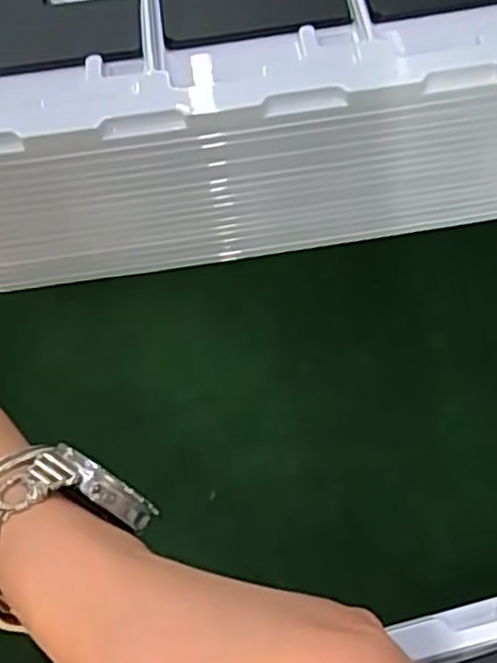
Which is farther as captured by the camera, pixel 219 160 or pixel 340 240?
pixel 340 240

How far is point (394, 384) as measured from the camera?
1.152ft

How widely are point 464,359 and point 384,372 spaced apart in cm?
4.1

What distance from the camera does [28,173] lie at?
31.6 centimetres

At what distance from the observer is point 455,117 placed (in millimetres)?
317

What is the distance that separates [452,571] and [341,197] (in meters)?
0.186

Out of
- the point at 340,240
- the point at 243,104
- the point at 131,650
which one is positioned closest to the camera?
the point at 131,650

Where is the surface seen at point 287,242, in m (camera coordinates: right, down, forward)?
(0.022, -0.048, 0.384)

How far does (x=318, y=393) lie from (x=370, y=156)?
11.8cm

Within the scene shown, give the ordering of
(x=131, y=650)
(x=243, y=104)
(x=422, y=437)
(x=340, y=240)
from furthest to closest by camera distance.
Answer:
(x=340, y=240) > (x=422, y=437) > (x=243, y=104) > (x=131, y=650)

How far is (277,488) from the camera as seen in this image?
12.93 inches

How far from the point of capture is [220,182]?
337 mm

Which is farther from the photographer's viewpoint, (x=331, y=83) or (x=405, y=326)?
(x=405, y=326)

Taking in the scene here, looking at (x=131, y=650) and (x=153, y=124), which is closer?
(x=131, y=650)

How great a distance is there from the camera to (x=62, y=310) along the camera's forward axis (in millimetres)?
391

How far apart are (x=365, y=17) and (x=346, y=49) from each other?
0.026 metres

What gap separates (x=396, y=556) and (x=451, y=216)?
182mm

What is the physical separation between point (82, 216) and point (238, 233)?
7.9 centimetres

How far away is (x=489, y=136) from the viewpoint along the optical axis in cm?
32.9

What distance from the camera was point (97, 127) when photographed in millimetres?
303

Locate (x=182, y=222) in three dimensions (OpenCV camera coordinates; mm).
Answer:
(-33, -55, 360)

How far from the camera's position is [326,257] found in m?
0.387

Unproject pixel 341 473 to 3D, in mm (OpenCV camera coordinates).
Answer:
(44, 67, 331)
